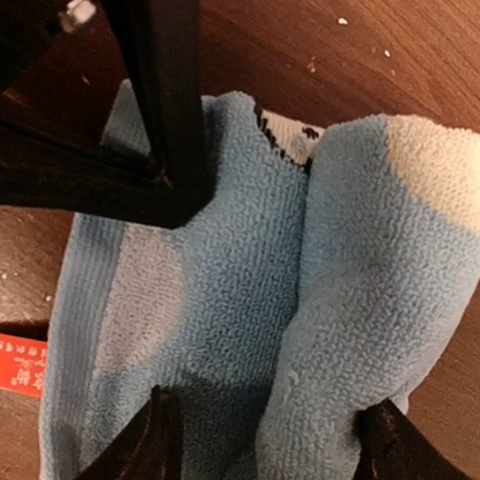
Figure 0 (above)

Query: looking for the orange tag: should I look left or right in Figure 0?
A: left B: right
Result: A
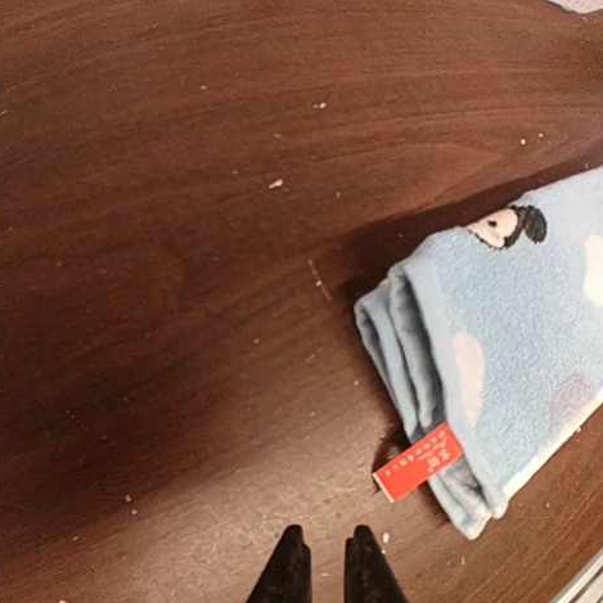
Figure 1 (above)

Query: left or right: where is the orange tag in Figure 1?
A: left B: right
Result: B
